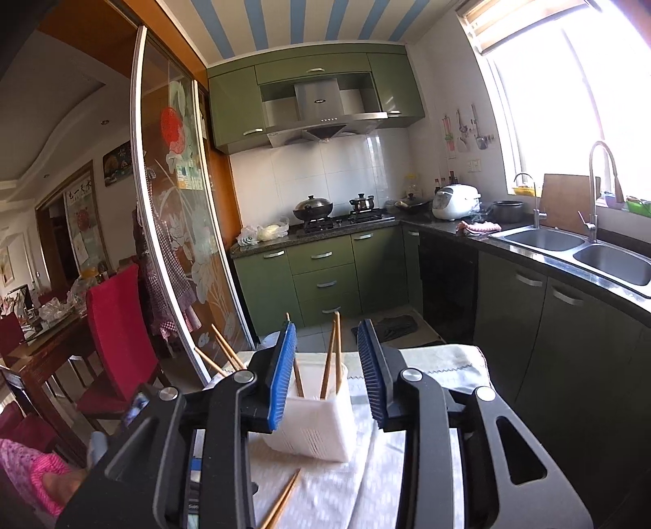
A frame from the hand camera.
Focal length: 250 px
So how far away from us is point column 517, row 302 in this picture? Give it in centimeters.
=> Roughly 72.5 cm from the viewpoint.
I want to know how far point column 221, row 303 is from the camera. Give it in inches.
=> Its depth is about 57.0 in.
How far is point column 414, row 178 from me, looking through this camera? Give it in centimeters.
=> I'd estimate 217.8 cm.
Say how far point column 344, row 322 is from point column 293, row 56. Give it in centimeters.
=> Looks like 225.5 cm.
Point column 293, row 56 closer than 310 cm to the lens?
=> yes
